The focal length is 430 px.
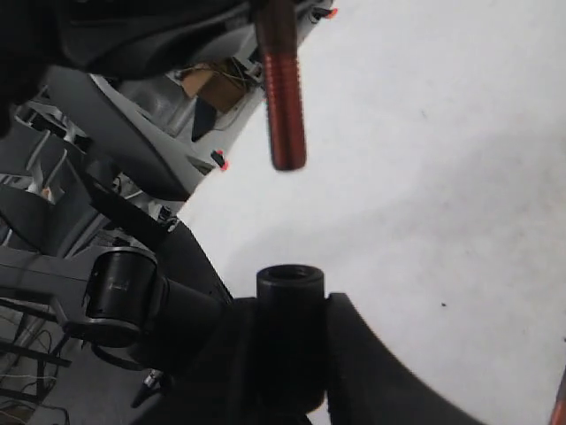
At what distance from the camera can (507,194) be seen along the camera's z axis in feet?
1.25

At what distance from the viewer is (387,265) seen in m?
0.43

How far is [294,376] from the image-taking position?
0.339 ft

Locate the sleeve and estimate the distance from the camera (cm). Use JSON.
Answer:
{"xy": [291, 283], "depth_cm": 10.4}

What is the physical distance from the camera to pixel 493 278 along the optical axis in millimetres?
356

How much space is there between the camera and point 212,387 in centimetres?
7.7

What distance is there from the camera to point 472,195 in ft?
1.32

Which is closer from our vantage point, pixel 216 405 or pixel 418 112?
pixel 216 405

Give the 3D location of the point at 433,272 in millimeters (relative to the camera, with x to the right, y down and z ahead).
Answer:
(135, 71, 394)

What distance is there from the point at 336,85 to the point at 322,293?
0.56 metres

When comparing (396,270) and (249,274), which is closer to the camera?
(396,270)

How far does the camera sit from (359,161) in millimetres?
524

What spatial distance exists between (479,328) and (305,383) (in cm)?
29.1

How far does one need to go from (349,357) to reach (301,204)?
479 millimetres

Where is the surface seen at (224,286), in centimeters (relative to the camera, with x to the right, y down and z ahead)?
(-8.3, 12.7, 59.7)

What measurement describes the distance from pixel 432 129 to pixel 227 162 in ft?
1.25

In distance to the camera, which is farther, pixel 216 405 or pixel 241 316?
pixel 241 316

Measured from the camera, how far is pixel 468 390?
331 millimetres
